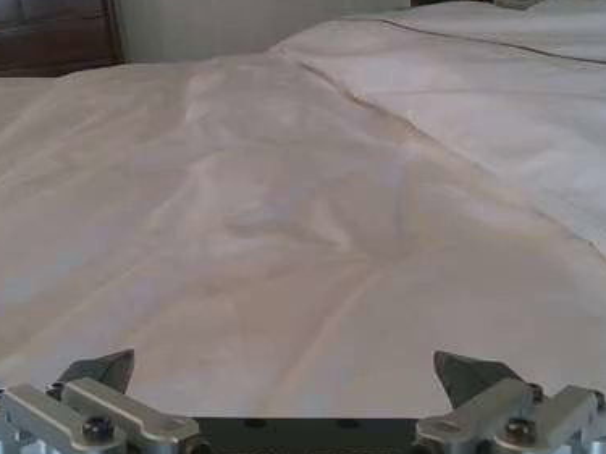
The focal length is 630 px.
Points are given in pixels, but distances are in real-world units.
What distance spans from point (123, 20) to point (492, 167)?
3126 millimetres

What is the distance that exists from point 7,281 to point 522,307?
35.1 centimetres

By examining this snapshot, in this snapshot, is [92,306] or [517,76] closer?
[92,306]

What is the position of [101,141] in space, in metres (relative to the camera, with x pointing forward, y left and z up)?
(0.783, 0.256, 0.108)

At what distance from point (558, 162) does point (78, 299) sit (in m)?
0.353

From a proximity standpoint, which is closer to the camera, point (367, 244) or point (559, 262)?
point (559, 262)

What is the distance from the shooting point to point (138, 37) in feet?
10.896

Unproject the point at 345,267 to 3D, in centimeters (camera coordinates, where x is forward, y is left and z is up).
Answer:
(43.2, -2.8, -2.7)

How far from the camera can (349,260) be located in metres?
0.442

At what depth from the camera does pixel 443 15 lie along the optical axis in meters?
1.053

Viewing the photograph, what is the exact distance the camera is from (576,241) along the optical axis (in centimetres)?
46.4

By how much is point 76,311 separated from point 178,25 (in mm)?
3186

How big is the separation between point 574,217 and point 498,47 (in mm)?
343

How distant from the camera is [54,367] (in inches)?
13.87

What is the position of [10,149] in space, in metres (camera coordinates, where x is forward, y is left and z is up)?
(0.792, 0.379, 0.100)

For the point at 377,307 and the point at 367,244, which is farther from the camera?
the point at 367,244

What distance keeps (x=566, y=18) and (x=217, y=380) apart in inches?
25.88

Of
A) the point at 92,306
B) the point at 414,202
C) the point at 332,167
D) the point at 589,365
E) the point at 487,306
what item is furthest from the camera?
the point at 332,167

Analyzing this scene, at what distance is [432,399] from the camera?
0.301m

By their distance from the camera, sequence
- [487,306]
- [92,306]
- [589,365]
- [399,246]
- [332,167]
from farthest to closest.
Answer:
[332,167], [399,246], [92,306], [487,306], [589,365]

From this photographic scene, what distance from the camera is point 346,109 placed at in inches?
33.37

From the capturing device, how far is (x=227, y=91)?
96.6 cm

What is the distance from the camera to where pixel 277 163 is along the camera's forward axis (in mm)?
638
